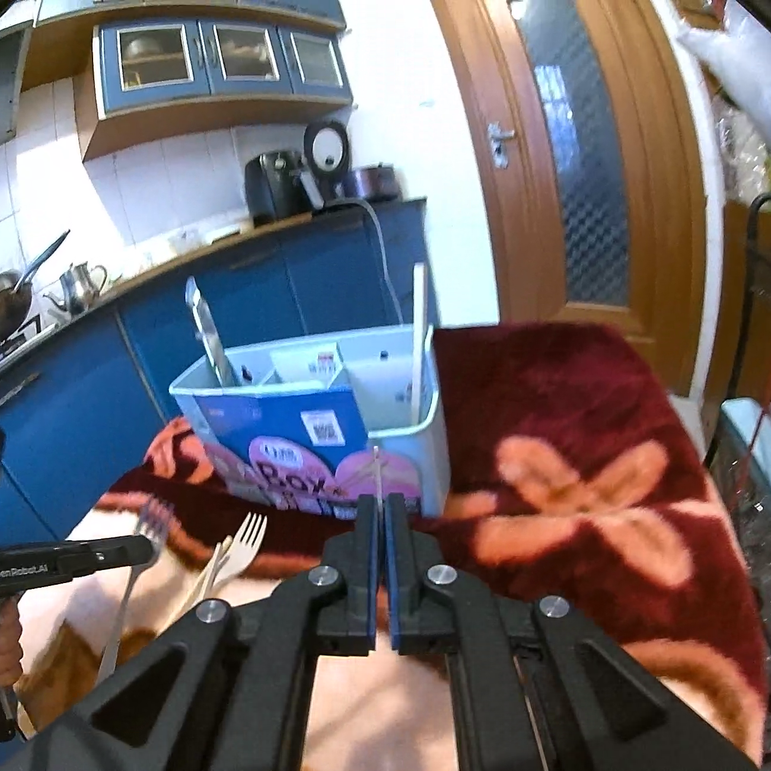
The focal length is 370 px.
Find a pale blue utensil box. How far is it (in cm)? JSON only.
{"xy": [255, 416], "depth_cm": 20.7}
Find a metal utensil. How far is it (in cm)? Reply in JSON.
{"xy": [196, 303], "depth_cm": 26.4}
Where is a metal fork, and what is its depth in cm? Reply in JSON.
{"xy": [156, 531], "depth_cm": 20.7}
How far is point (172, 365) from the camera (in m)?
0.709
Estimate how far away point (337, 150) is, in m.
1.283
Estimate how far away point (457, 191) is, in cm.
123.3
